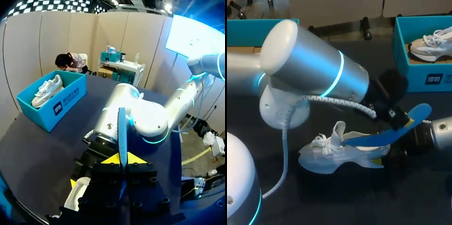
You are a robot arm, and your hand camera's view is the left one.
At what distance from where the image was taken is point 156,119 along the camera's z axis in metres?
0.229

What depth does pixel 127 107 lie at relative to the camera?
0.287m

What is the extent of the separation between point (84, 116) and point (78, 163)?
0.954 feet

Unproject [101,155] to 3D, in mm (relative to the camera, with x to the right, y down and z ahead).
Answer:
(-30, 108, 234)

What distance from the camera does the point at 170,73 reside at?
1.583 metres

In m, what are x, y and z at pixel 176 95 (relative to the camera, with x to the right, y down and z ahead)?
(0.235, -0.064, 0.309)

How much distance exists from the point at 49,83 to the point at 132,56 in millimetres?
1885

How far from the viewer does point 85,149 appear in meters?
0.375

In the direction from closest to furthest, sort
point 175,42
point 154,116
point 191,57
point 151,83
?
point 154,116, point 191,57, point 175,42, point 151,83

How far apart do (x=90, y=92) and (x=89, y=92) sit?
0.014 meters

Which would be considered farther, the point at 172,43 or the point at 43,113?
the point at 172,43

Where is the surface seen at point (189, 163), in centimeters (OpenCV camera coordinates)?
(118.0, 80.1, 103.5)

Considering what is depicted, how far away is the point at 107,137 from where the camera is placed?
0.854 ft

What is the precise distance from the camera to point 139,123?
0.250 meters

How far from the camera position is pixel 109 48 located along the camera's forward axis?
153.9 cm

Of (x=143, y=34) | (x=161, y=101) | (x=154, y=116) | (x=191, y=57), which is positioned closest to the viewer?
(x=154, y=116)

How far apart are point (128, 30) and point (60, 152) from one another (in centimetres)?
231.3

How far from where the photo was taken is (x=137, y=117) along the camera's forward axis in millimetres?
259

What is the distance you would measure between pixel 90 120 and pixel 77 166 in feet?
0.870

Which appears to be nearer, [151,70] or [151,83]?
[151,70]

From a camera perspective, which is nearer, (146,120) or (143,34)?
(146,120)

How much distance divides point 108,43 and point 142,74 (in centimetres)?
114.1

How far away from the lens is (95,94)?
26.47 inches
